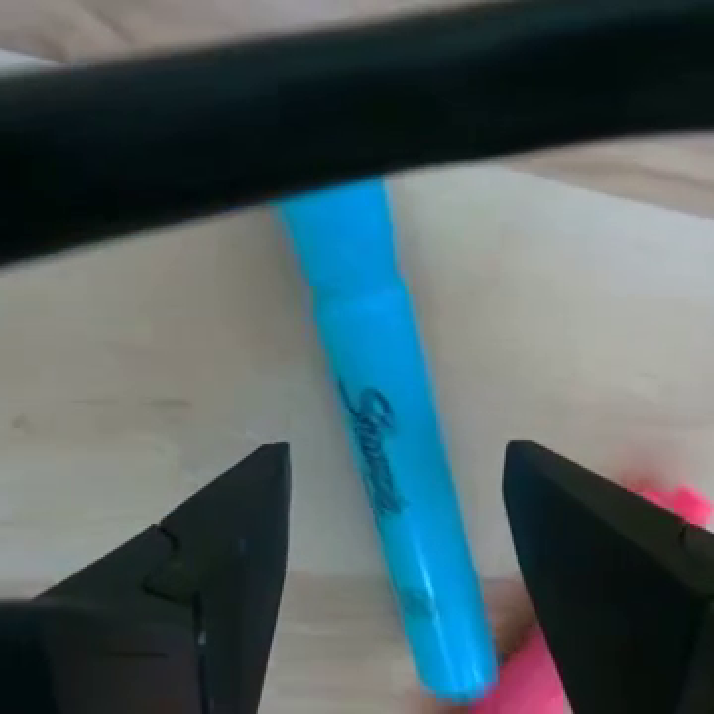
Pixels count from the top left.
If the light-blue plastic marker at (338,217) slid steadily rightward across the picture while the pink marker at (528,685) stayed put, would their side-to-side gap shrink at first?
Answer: yes
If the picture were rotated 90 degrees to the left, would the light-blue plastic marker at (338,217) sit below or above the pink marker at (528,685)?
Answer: below
